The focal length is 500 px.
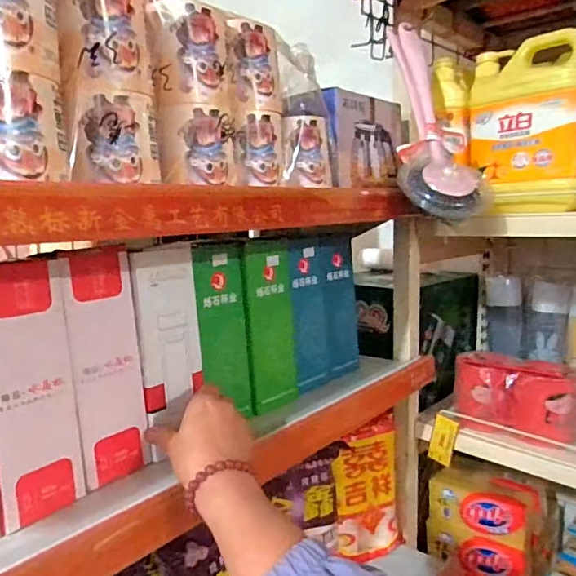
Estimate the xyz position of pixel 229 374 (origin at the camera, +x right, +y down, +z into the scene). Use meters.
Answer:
(-0.068, 0.100, 0.585)

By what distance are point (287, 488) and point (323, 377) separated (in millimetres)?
158

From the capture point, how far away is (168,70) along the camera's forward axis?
0.428m

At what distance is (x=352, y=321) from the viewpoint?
0.763m

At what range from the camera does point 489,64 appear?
733mm

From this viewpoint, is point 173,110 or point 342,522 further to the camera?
point 342,522

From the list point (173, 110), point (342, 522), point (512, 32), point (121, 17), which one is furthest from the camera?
point (512, 32)

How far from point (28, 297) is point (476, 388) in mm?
649

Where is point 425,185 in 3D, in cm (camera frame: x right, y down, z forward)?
(17.0, -12.7, 62.3)

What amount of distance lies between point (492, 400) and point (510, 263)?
362mm

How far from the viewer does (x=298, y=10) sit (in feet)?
4.790

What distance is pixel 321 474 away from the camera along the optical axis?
2.352 feet

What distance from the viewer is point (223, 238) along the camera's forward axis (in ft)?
1.887

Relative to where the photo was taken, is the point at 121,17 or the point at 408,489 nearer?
the point at 121,17

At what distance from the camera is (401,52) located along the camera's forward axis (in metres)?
0.697

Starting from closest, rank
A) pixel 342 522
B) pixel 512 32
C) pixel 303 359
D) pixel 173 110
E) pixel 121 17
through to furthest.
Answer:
1. pixel 121 17
2. pixel 173 110
3. pixel 303 359
4. pixel 342 522
5. pixel 512 32

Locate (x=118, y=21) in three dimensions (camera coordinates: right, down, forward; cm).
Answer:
(-12.8, -20.1, 38.0)

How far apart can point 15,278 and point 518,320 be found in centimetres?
89.4

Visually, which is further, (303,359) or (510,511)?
(510,511)

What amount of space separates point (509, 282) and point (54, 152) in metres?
0.887

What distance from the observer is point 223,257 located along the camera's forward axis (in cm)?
57.5

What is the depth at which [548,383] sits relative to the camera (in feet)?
2.341

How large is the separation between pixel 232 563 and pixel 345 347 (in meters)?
0.435
